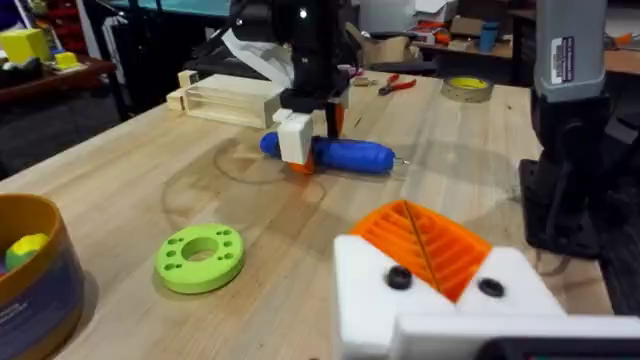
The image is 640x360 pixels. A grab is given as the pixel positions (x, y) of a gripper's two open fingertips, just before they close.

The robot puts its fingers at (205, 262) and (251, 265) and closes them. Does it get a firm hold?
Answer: Yes

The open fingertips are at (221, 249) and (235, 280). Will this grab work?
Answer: No

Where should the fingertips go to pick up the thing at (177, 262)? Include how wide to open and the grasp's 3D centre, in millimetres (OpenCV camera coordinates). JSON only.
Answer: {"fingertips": [[199, 259], [238, 293]], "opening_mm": 67, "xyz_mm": [-100, 93, 368]}

